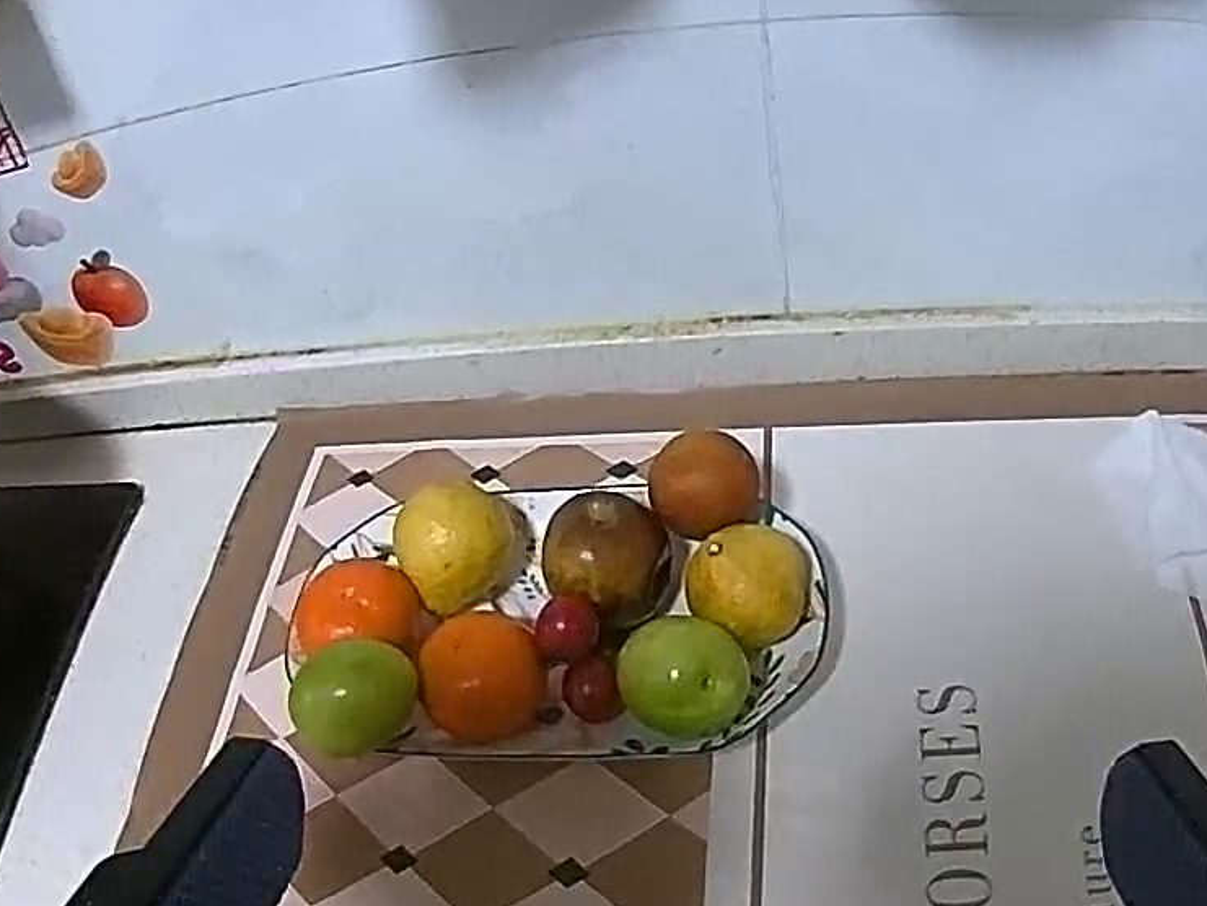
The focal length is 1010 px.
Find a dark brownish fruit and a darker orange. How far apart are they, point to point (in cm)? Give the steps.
Dark brownish fruit: at (608, 549), depth ≈ 45.9 cm
Darker orange: at (706, 479), depth ≈ 46.9 cm
Offset across the image ≈ 5.5 cm
Depth offset = 46.9 − 45.9 = 1.0 cm
Total distance = √(offset across the image² + depth offset²) = √(5.5² + 1.0²) = 5.6 cm
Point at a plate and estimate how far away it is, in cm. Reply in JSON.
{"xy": [815, 623], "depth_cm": 46.0}
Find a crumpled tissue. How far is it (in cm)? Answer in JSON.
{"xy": [1202, 509], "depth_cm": 48.9}
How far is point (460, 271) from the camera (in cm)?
56.5
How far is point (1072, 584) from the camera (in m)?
0.48
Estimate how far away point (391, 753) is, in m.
0.46
